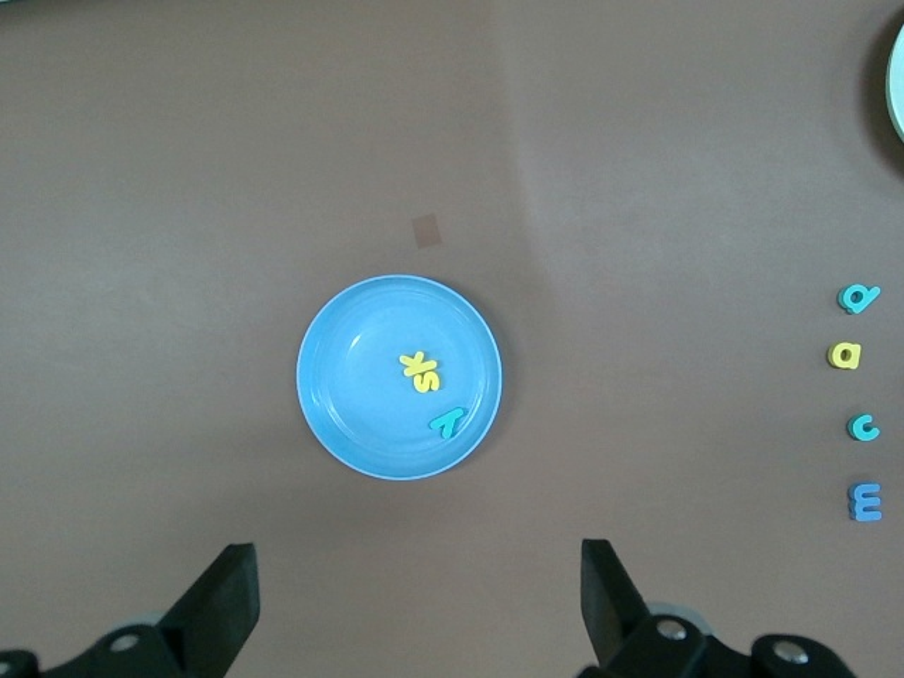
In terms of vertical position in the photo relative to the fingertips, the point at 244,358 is further up.
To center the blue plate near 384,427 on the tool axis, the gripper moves 6.2 centimeters left and 5.3 centimeters down.
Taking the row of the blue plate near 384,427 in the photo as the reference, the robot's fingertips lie below it.
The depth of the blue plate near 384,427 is 54.7 centimeters.
